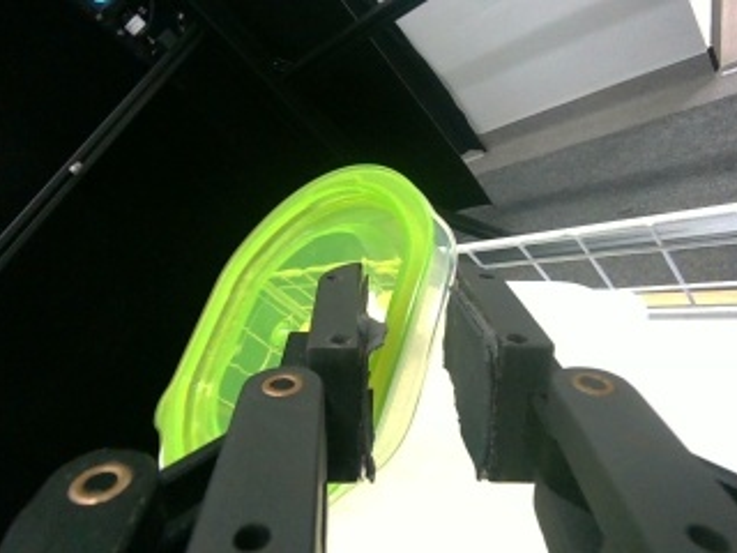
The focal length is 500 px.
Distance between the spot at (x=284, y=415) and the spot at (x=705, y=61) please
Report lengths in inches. Around 69.7 inches, point to point.
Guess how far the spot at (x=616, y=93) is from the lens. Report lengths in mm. Roughly 1600 millimeters from the viewpoint.
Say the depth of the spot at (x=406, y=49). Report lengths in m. Its depth is about 1.799 meters.
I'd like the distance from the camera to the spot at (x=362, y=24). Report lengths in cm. 108.7 centimeters.
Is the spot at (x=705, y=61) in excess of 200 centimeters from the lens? nope
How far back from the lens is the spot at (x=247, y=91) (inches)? About 50.0 inches.
